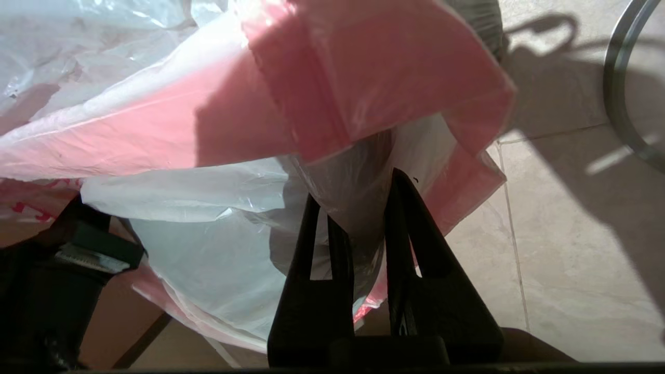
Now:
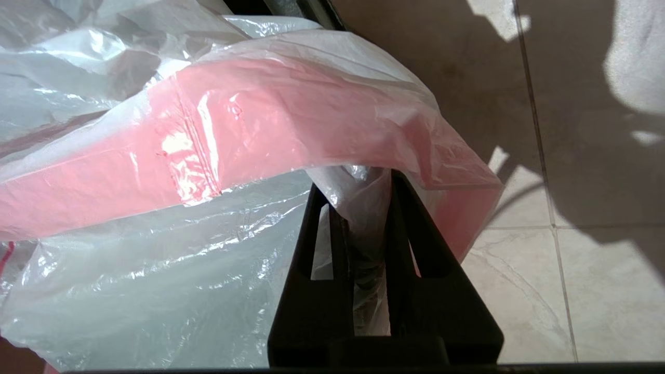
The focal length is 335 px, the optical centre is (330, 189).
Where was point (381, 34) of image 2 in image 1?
out of view
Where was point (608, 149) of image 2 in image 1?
[537, 75]
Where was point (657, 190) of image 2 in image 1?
[570, 105]
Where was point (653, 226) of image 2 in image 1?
[567, 133]
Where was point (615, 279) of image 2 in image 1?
[542, 179]
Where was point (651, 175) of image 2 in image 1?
[565, 93]
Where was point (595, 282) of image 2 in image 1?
[528, 184]
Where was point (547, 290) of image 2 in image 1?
[494, 196]
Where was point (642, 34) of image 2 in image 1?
out of view
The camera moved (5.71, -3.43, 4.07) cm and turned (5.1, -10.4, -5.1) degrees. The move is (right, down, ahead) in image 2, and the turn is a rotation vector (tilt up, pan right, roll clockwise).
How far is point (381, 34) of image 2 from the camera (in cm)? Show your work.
In image 1: out of view, so can't triangulate
Depth ≈ 31.8 cm
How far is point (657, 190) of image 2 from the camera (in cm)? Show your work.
In image 1: (570, 105)
Lens distortion: too large to triangulate
Depth ≈ 24.8 cm
